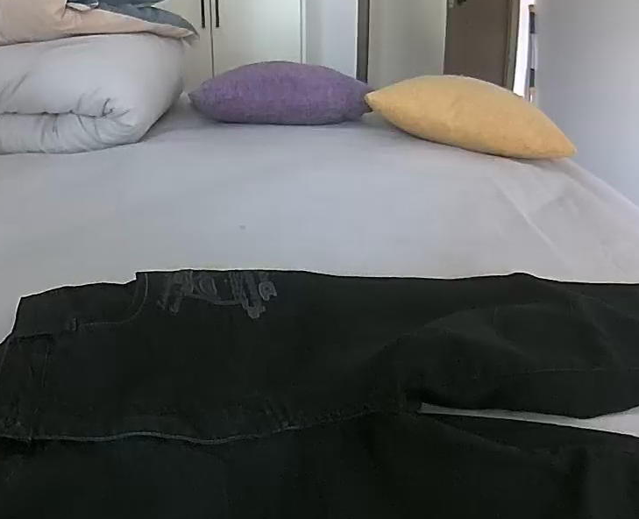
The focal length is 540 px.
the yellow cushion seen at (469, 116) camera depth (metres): 1.230
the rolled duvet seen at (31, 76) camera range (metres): 1.159
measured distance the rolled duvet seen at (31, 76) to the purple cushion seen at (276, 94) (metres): 0.614
